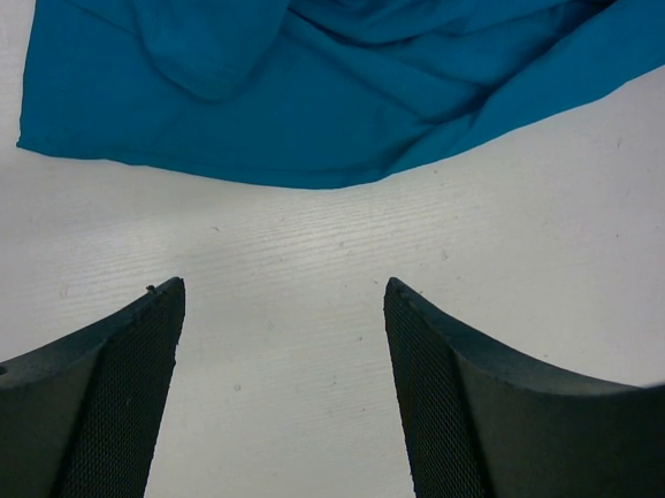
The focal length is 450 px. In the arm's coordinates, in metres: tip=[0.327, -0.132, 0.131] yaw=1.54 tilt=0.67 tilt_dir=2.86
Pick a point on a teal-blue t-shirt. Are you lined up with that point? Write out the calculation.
Teal-blue t-shirt: at (318, 70)
Going straight down, the gripper lands at: (247, 233)
Error right in the picture ~ 0.039 m
Error up in the picture ~ 0.093 m
Picture right, in the arm's axes = (cos(yaw), sin(yaw)) = (cos(1.54), sin(1.54)) = (0.031, 1.000)
Picture up, in the arm's axes = (-sin(yaw), cos(yaw)) = (-1.000, 0.031)
Move = error right * picture right + error up * picture up = 0.039 * (0.031, 1.000) + 0.093 * (-1.000, 0.031) = (-0.092, 0.042) m
New position = tip + move = (0.327, -0.132) + (-0.092, 0.042) = (0.235, -0.090) m
Length of the move = sqrt((-0.092)**2 + 0.042**2) = 0.101 m
Lined up (within 0.02 m)? 0.101 >= 0.02, so no
